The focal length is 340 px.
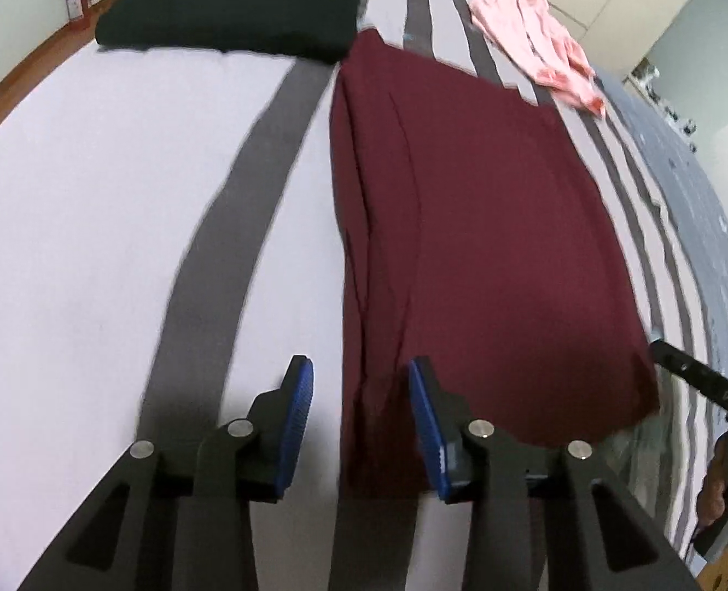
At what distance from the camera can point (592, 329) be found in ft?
0.682

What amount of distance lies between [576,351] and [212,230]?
0.790 feet

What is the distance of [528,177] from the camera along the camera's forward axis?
247mm

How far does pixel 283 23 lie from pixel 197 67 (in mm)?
91

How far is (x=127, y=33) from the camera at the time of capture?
188 millimetres

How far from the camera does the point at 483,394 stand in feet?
0.550

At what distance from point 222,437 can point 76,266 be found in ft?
0.481

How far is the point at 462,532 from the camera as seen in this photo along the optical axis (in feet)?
0.466

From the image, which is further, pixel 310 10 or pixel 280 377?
pixel 310 10

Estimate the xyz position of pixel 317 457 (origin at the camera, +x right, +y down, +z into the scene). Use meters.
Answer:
(-0.021, 0.075, 0.141)

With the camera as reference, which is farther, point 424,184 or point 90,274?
point 424,184

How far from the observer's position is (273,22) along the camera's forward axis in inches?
8.87

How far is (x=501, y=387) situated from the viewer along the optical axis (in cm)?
17.2

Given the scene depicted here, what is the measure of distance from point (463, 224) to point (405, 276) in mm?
60

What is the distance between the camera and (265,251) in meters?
0.169

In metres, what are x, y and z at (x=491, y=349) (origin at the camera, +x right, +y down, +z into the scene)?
(0.072, 0.031, 0.179)

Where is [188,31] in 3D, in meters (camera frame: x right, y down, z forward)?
(-0.164, -0.244, 0.208)

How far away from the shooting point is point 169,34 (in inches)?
8.06

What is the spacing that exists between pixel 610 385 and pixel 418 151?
22.4 cm

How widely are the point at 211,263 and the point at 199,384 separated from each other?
0.061 m

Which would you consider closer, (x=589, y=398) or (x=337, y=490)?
(x=337, y=490)
